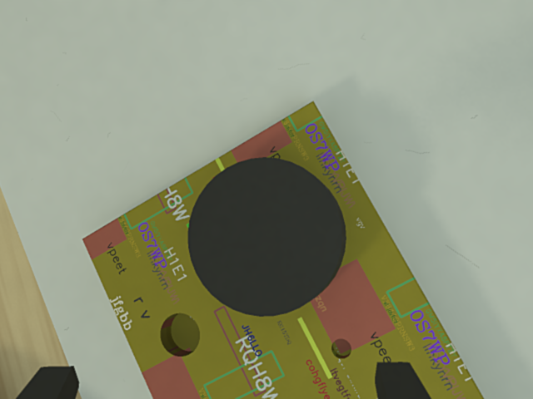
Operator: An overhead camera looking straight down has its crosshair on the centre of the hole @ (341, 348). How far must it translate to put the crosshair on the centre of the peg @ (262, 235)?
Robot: 0.041 m
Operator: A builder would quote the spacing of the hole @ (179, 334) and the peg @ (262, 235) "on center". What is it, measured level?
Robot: 0.045 m
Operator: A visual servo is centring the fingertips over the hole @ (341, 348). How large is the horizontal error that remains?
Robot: 0.019 m
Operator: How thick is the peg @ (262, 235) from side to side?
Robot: 0.047 m
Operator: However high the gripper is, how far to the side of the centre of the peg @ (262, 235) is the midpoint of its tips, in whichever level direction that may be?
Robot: 0.029 m
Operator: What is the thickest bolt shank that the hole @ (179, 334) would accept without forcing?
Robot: 0.014 m
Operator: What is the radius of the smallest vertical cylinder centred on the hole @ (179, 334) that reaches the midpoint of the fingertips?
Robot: 0.036 m
